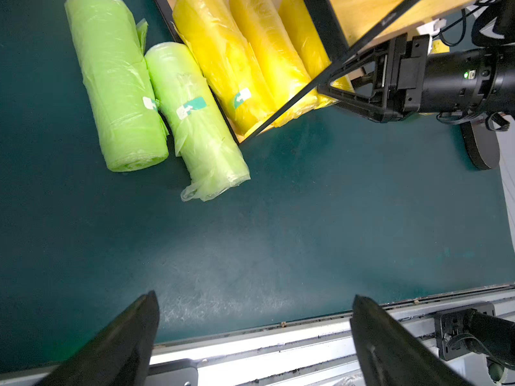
- Does moving the green roll at (131, 127) leftward, as the camera sees it, eat into the gap between it and the labelled yellow roll at (221, 50)?
- No
- Stitching this image onto the right end of a panorama, would the green roll at (131, 127) sit nearer the stitch line than the far edge?
- Yes
